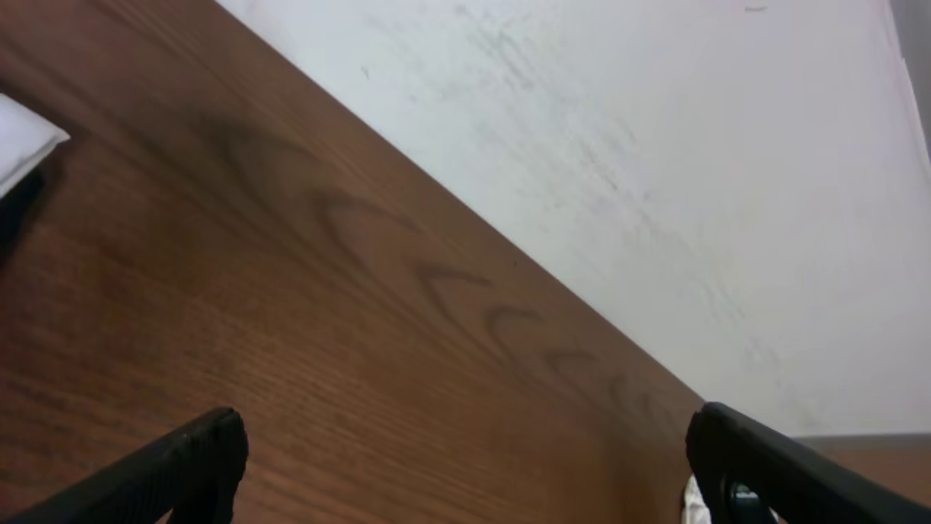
distance from fingertips to the white fabric @ column 31, row 137 in centimetres? Number only.
23.4
